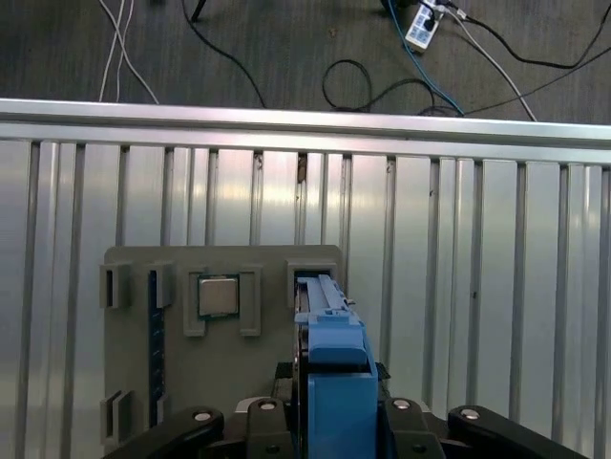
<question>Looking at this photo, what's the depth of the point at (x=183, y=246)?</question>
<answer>12.9 inches.</answer>
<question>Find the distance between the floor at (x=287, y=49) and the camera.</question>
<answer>46.9 inches.</answer>
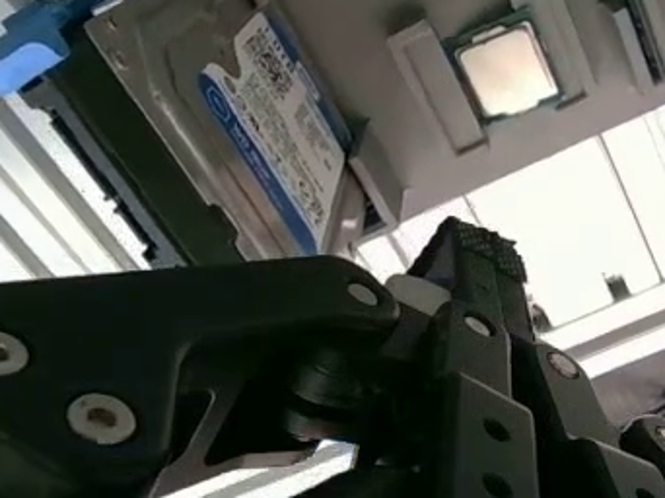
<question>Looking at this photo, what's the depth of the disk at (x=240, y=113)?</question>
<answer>8.7 inches.</answer>
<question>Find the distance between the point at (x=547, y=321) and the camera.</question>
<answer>14.4 inches.</answer>
